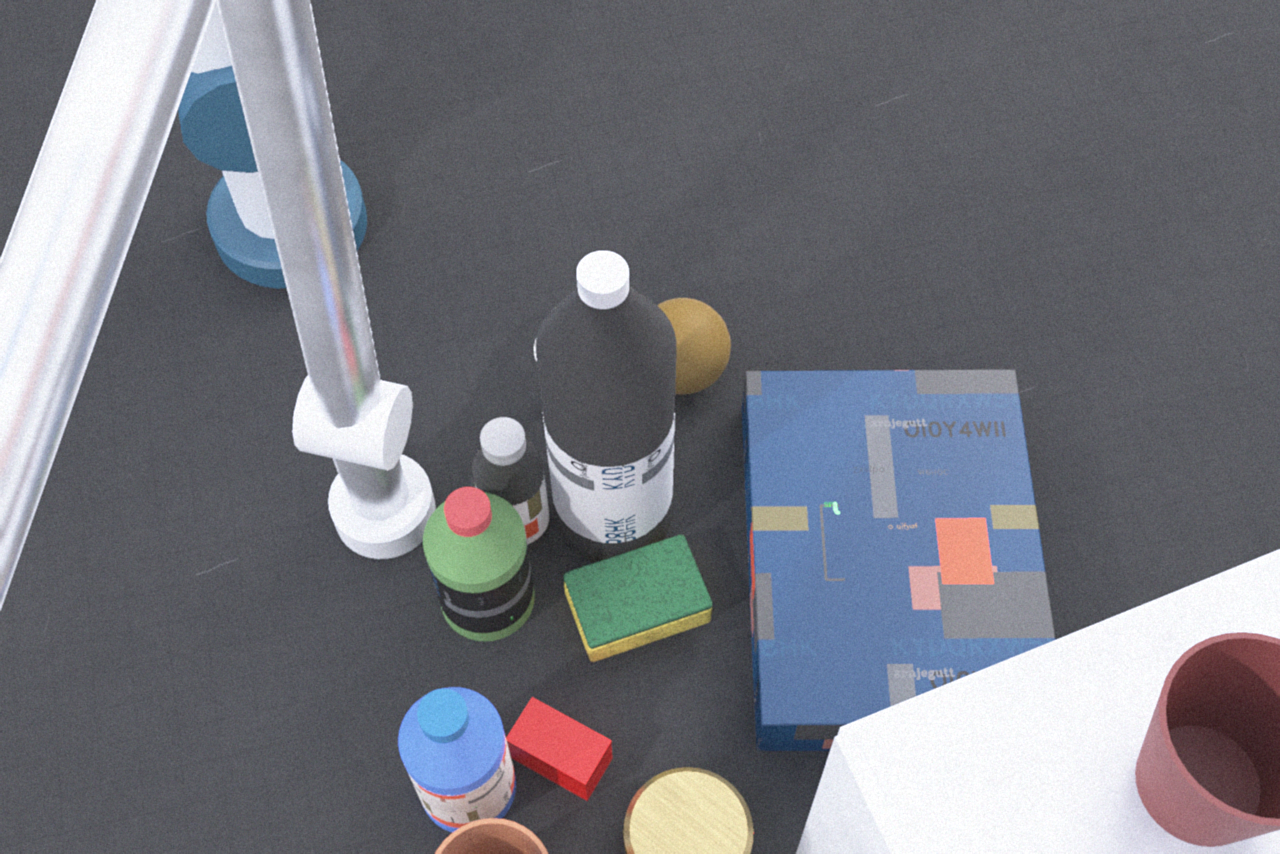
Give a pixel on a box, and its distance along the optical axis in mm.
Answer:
[883,541], 1074 mm

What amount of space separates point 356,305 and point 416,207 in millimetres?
398

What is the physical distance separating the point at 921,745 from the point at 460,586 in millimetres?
373

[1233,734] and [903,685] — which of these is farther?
[903,685]

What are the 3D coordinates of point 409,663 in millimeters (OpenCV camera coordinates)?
(-165, 169, 1091)

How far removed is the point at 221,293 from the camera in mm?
1251

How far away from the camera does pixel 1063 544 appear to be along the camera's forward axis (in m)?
1.135

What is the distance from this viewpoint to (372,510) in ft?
3.589

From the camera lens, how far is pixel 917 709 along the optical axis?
2.501 feet

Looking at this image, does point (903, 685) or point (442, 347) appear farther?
point (442, 347)

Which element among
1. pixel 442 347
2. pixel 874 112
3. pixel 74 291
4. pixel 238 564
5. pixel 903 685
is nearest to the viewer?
pixel 74 291

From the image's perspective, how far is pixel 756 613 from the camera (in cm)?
104.8

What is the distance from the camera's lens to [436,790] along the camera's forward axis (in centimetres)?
94.5

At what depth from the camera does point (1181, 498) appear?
115.3 cm

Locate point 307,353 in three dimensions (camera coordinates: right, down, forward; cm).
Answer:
(-20.5, -4.5, 94.2)

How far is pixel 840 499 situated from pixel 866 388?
0.096 meters

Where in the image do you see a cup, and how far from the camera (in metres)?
(1216, 743), 0.749 metres

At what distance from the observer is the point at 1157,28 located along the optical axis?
1.391m

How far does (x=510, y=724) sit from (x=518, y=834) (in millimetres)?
133
